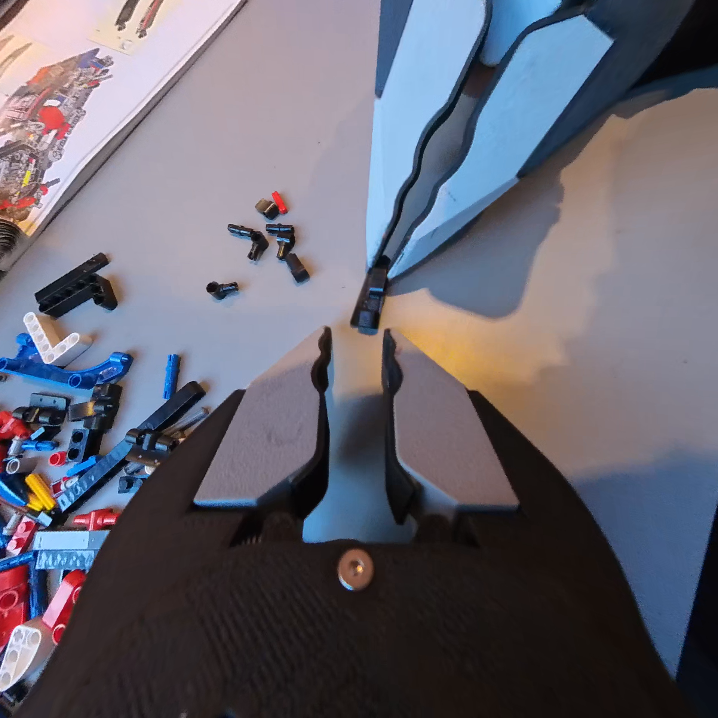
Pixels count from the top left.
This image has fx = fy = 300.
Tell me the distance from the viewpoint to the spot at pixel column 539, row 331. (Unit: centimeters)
The spot at pixel column 539, row 331 sits about 14.6 cm away.
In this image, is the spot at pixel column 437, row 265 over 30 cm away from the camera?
no
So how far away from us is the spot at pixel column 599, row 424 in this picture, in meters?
The spot at pixel column 599, row 424 sits about 0.133 m away.
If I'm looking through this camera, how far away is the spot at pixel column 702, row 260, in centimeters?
Roughly 14.4 cm from the viewpoint.
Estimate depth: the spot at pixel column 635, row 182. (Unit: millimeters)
158 mm from the camera.
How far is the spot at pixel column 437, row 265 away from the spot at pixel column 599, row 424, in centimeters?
Just about 10.5 cm.
